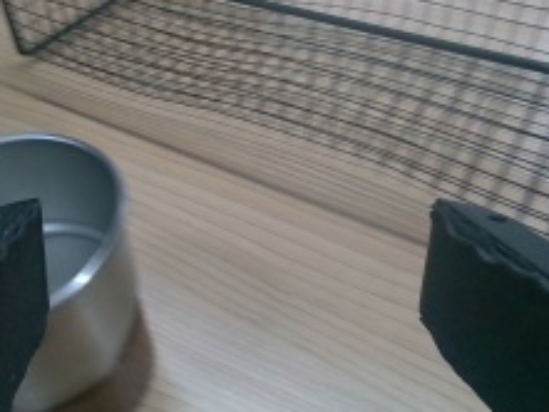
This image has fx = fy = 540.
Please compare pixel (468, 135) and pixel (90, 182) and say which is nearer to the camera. pixel (90, 182)
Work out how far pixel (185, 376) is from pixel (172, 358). 0.9 centimeters
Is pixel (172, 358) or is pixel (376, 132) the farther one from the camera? pixel (376, 132)
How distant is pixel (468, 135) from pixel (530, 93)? 5.6 centimeters
